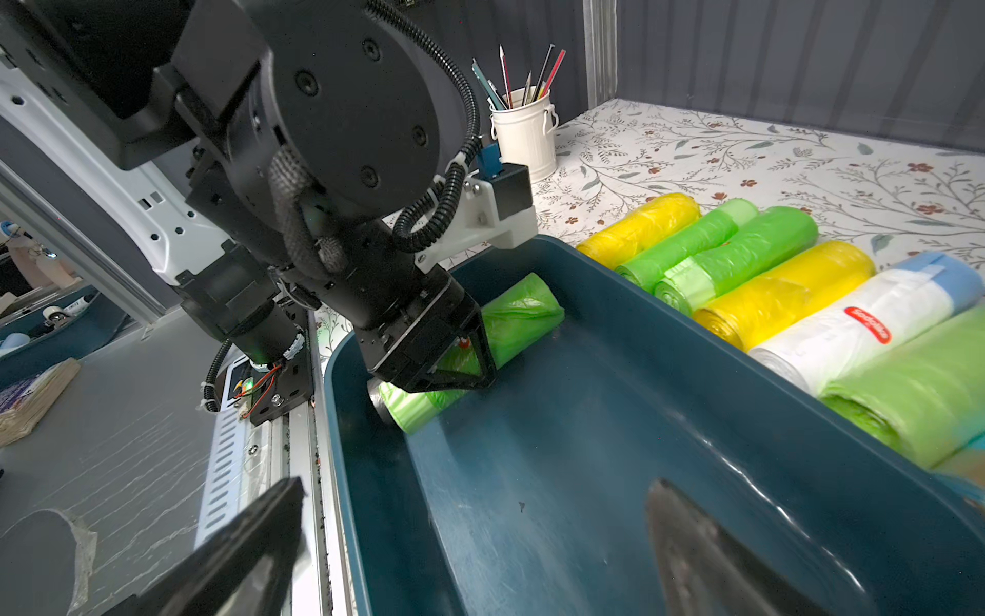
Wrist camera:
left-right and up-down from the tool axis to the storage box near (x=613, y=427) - right by 10.3cm; down by 11.2cm
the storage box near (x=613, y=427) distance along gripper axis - 13.7cm
